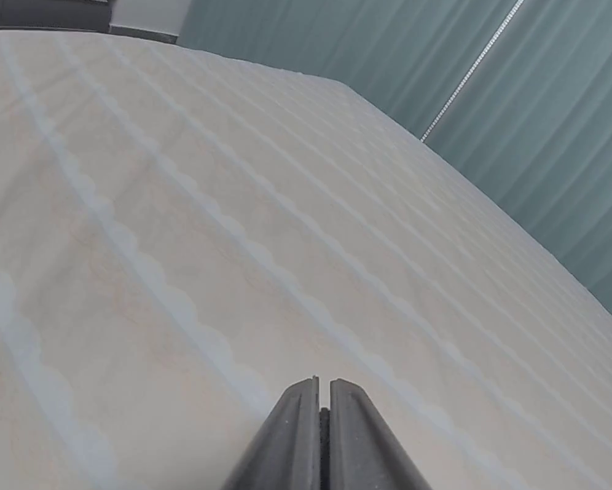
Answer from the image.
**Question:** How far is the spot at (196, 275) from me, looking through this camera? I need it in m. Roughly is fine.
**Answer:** 0.19 m

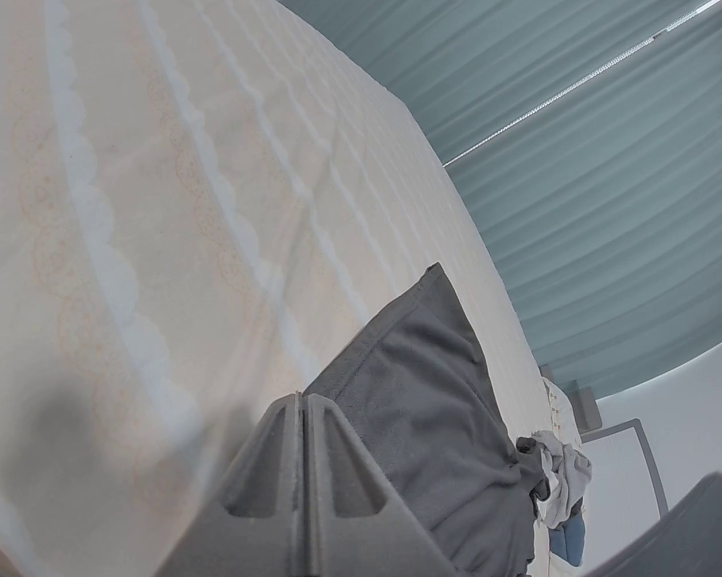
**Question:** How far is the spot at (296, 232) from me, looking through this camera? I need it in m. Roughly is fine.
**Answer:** 0.19 m

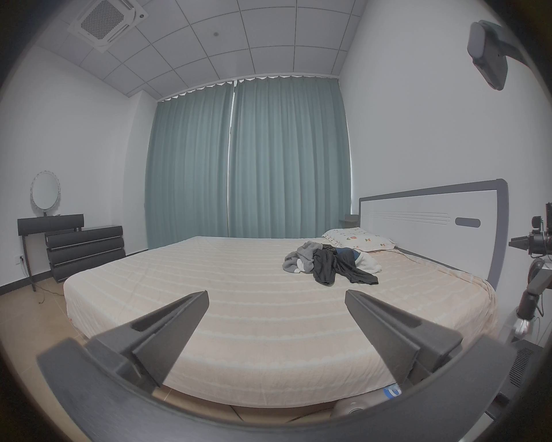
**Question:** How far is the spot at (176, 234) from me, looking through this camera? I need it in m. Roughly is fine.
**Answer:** 2.08 m

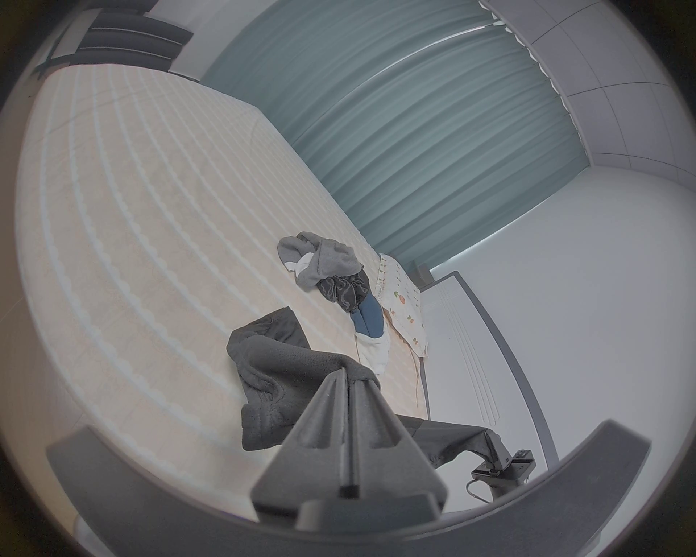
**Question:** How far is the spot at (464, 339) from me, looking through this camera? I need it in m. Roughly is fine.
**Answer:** 0.85 m

